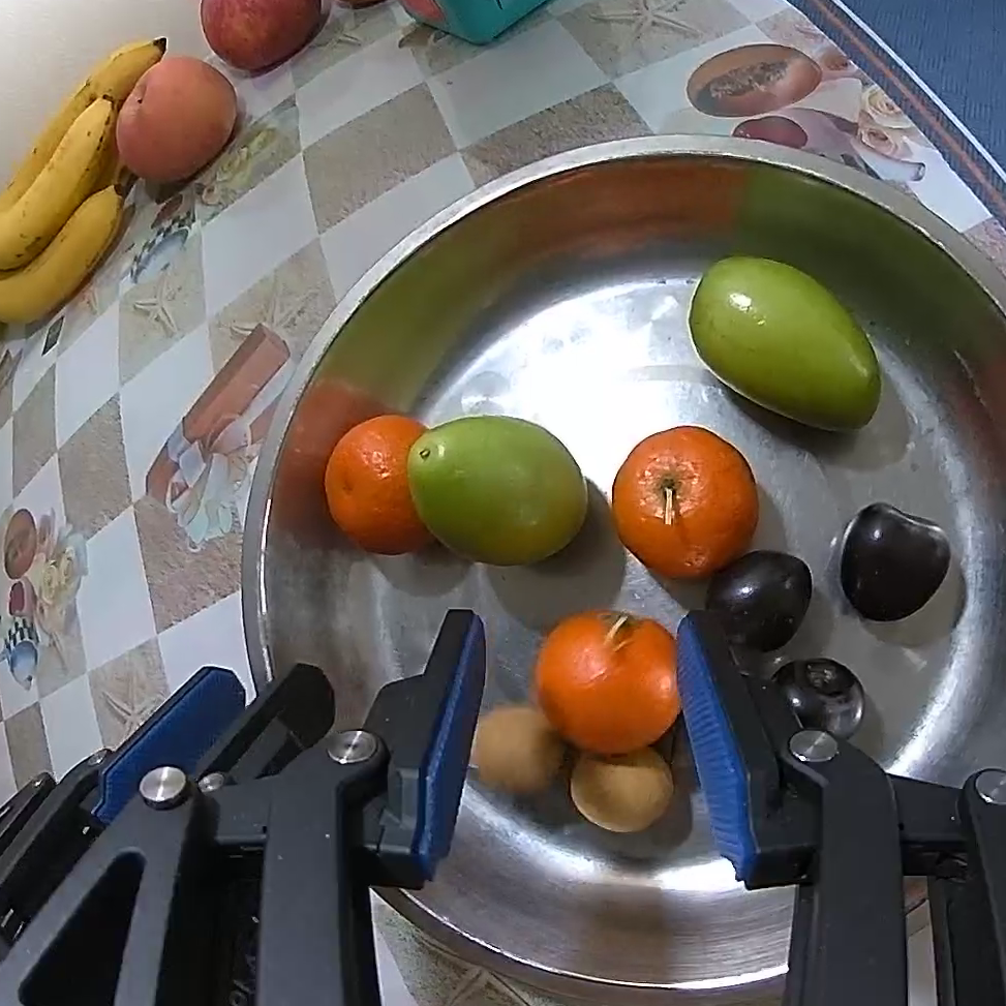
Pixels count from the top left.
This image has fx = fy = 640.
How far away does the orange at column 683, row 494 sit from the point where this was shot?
about 14.2cm
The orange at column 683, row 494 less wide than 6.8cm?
yes
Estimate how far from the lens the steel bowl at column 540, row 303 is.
about 19.1cm
